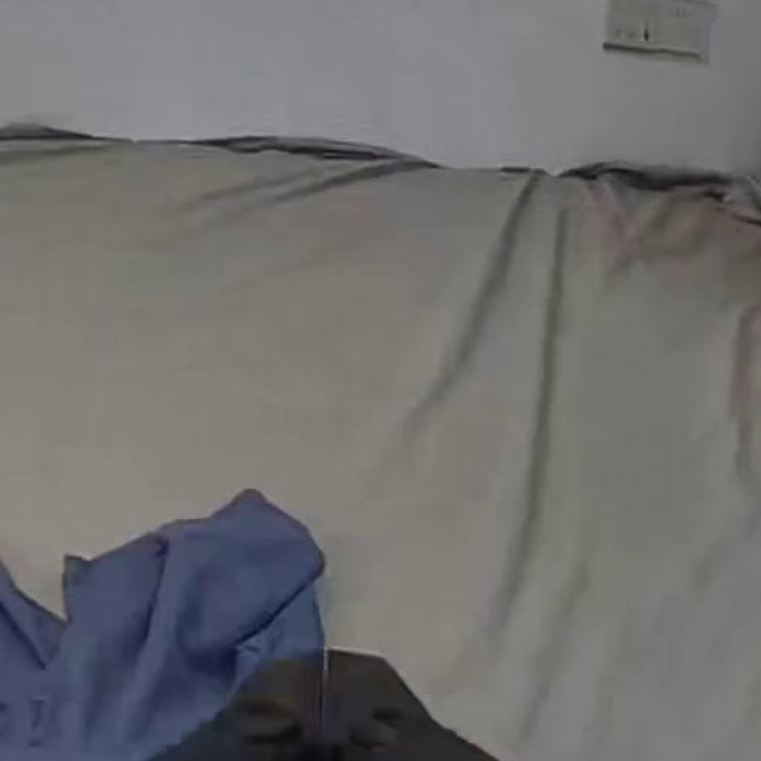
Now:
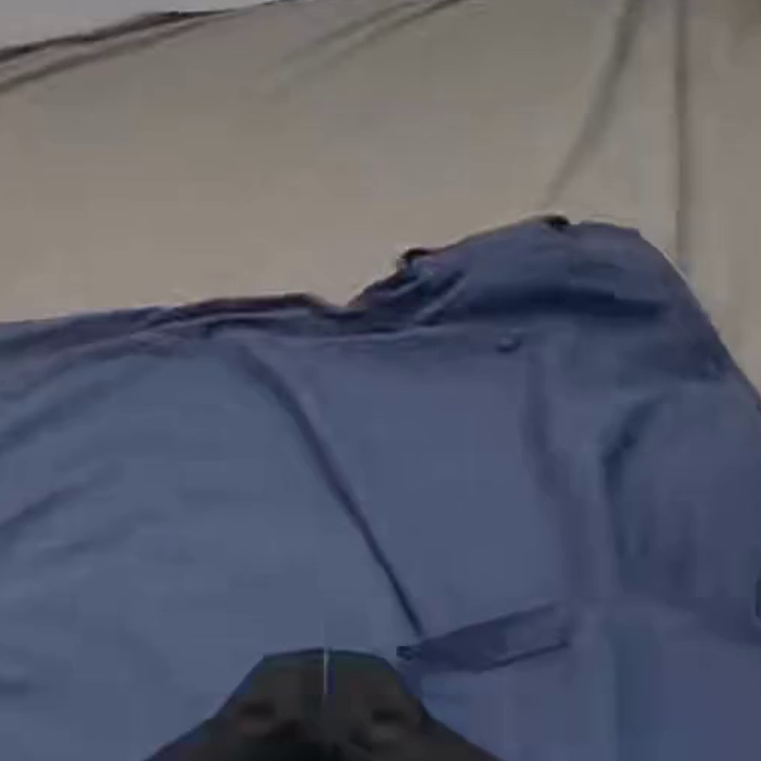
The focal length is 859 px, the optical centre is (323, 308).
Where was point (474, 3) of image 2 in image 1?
[360, 189]
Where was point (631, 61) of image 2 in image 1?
[506, 283]
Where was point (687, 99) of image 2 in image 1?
[556, 335]
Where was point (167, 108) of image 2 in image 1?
[42, 238]
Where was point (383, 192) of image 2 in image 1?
[250, 386]
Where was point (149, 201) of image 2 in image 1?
[12, 344]
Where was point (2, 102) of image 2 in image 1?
out of view
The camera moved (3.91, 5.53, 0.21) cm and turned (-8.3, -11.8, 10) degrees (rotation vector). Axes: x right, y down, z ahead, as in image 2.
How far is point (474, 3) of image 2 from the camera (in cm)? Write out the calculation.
In image 1: (360, 189)
Lens distortion: too large to triangulate
Depth ≈ 110.2 cm
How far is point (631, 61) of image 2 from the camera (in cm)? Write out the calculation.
In image 1: (506, 283)
Lens distortion: too large to triangulate
Depth ≈ 85.1 cm
